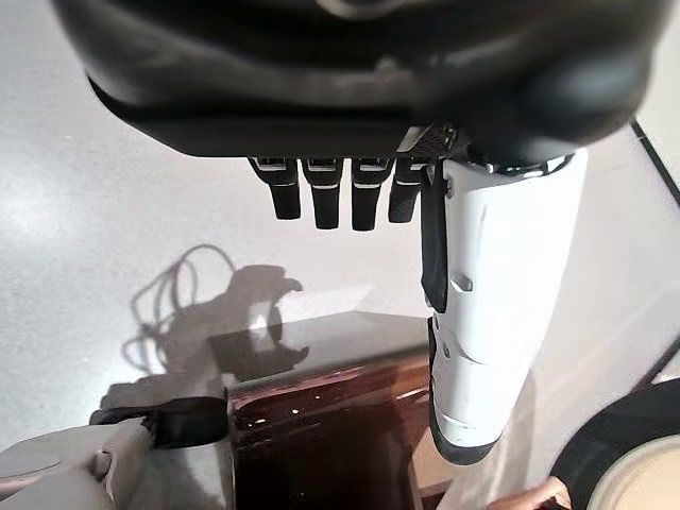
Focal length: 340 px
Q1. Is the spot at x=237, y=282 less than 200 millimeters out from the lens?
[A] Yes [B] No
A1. B

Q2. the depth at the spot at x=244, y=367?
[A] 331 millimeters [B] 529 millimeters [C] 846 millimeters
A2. B

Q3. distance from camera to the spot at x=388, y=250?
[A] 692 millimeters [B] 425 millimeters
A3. A

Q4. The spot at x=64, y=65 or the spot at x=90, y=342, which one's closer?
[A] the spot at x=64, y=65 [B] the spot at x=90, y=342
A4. B

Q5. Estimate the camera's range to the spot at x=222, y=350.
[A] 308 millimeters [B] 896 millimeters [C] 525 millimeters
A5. C

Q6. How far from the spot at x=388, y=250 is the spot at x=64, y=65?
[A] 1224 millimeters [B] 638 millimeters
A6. B

